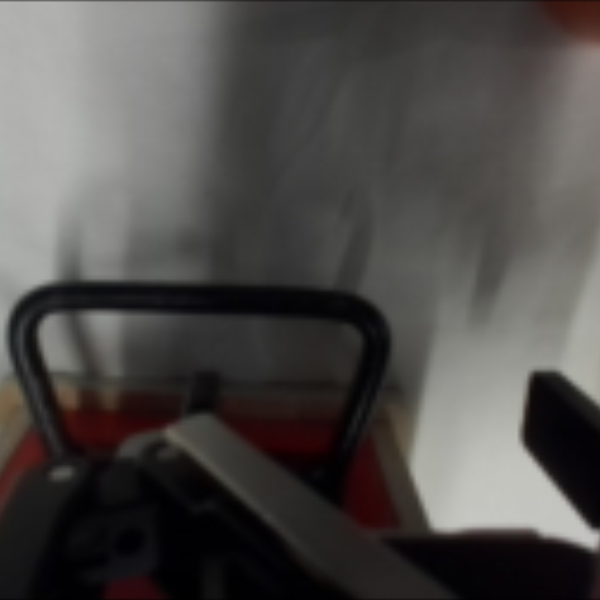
### Of pixel (145, 35) and pixel (292, 321), which one is farther from the camera? Reply in plain English.
It's pixel (292, 321).

### Of pixel (530, 45) and pixel (492, 497), which one is farther from the camera? Reply in plain English.
It's pixel (492, 497).

### Of pixel (421, 183) and pixel (45, 407), which one is farther from the camera? Reply in plain English.
It's pixel (421, 183).

